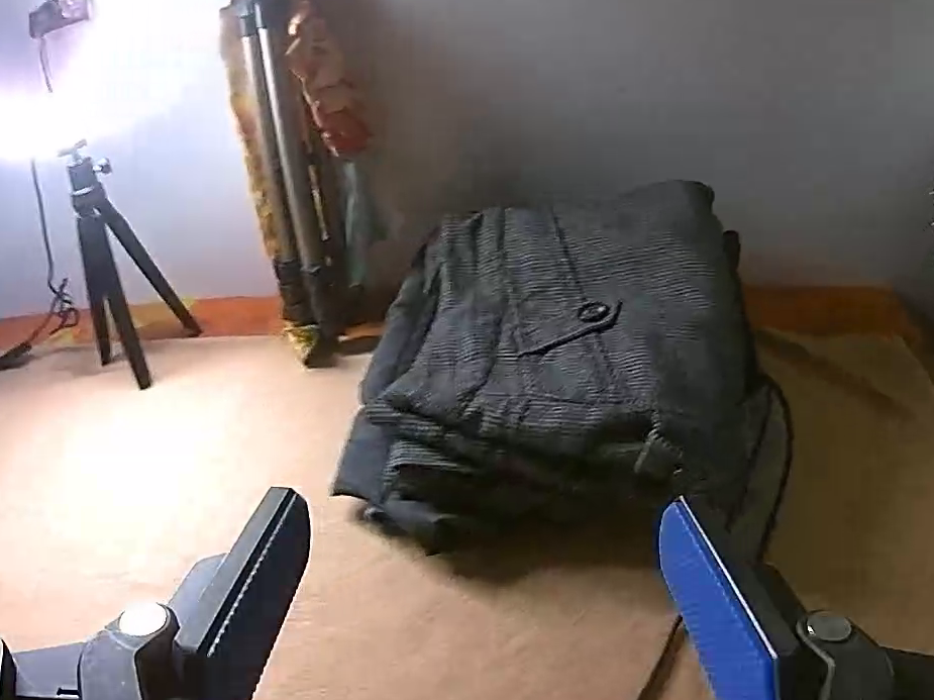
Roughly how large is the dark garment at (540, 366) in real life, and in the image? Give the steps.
True span ~ 24.0 cm
Edges: (361, 396), (748, 332)
Apparent span = sqrt((748 - 361)**2 + (396 - 332)**2) = 392 px
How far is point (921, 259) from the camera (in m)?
0.490
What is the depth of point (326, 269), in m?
0.492
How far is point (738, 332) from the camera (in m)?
0.338
